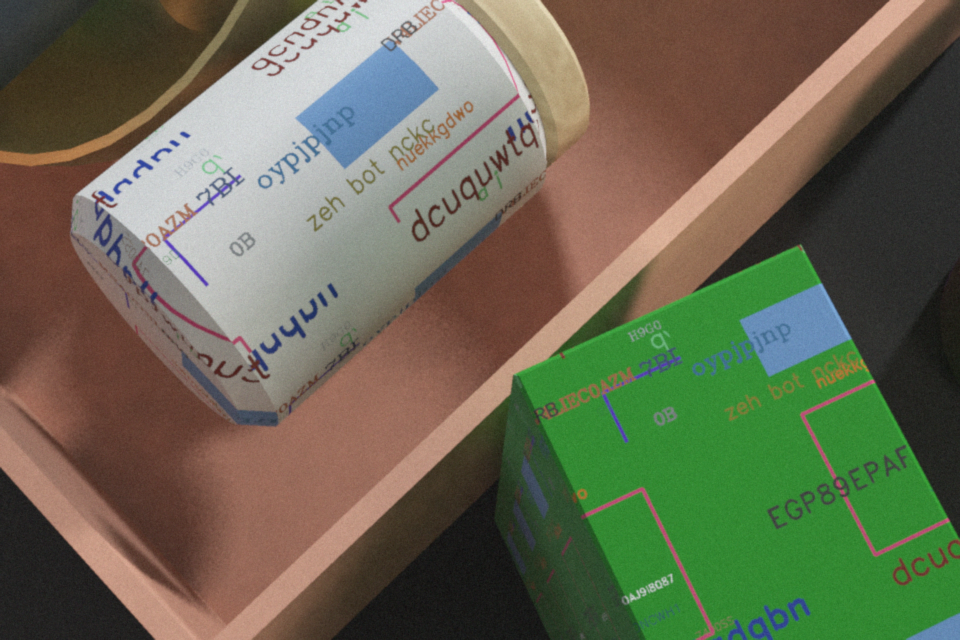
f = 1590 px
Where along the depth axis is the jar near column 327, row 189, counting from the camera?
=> 34.3 centimeters
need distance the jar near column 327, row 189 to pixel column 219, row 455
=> 15.1 centimeters
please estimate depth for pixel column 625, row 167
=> 49.4 centimeters
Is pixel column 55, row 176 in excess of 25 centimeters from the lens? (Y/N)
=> Y
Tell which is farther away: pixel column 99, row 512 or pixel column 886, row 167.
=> Pixel column 886, row 167
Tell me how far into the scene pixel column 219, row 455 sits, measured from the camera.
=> 47.0 centimeters
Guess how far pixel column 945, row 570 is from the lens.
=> 27.1 centimeters
